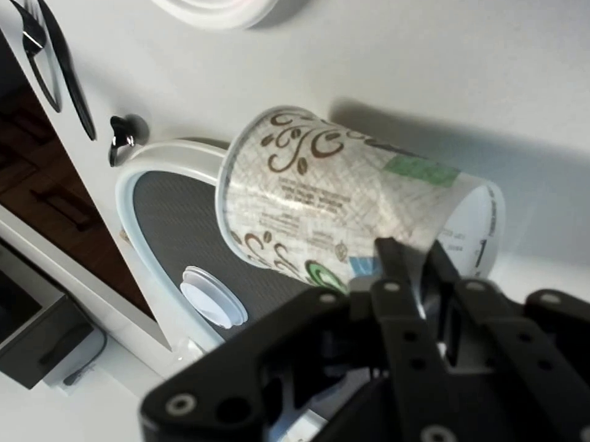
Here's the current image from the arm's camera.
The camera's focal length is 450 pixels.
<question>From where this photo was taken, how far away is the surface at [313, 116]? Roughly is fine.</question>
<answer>0.22m</answer>
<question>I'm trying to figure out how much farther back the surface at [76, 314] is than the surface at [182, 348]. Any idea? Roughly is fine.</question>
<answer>0.75m</answer>
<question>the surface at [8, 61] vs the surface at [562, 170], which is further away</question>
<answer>The surface at [8, 61]</answer>
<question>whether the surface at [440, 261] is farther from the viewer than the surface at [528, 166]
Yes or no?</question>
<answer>No</answer>
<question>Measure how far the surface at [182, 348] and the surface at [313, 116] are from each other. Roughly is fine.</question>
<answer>0.87m</answer>
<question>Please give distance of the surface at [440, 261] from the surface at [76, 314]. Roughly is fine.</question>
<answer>1.85m</answer>
